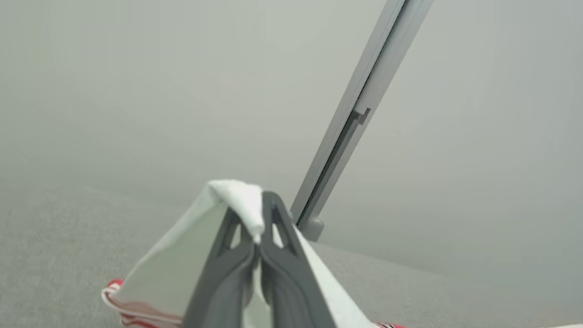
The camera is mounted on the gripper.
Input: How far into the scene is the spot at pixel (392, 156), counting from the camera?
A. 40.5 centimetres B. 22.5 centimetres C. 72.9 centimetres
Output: C
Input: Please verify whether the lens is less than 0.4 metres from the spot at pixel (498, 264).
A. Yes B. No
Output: B
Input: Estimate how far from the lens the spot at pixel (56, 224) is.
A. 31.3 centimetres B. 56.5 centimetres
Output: A
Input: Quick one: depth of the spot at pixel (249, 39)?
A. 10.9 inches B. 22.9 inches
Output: B
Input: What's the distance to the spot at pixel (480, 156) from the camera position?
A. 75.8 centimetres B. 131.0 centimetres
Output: A
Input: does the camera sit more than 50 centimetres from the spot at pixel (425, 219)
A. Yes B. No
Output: A
